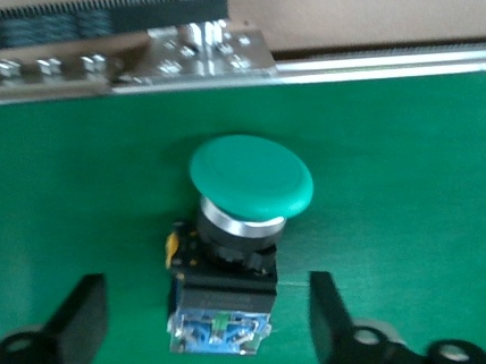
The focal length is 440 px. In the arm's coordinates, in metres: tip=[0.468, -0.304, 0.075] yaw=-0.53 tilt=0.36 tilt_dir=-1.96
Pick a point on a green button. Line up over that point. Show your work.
Green button: at (233, 231)
Spot straight below the gripper: (208, 290)
Gap right in the picture ~ 0.009 m
Gap up in the picture ~ 0.030 m
Picture right, in the arm's axes = (cos(yaw), sin(yaw)) = (cos(-0.53), sin(-0.53)) = (0.863, -0.506)
Picture up, in the arm's axes = (-sin(yaw), cos(yaw)) = (0.506, 0.863)
Move = gap right * picture right + gap up * picture up = 0.009 * (0.863, -0.506) + 0.030 * (0.506, 0.863) = (0.023, 0.021) m
New position = tip + move = (0.468, -0.304) + (0.023, 0.021) = (0.491, -0.283) m
Distance to move = sqrt(0.023**2 + 0.021**2) = 0.031 m
Lined up before moving (within 0.02 m)? 0.031 >= 0.02, so no
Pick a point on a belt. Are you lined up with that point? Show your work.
Belt: at (460, 176)
Spot straight below the gripper: (208, 290)
Gap right in the picture ~ 0.095 m
Gap up in the picture ~ 0.037 m
Picture right, in the arm's axes = (cos(yaw), sin(yaw)) = (cos(-0.53), sin(-0.53)) = (0.863, -0.506)
Picture up, in the arm's axes = (-sin(yaw), cos(yaw)) = (0.506, 0.863)
Move = gap right * picture right + gap up * picture up = 0.095 * (0.863, -0.506) + 0.037 * (0.506, 0.863) = (0.101, -0.016) m
New position = tip + move = (0.468, -0.304) + (0.101, -0.016) = (0.569, -0.320) m
Distance to move = sqrt(0.101**2 + (-0.016)**2) = 0.102 m
Lined up (within 0.02 m)? 0.102 >= 0.02, so no
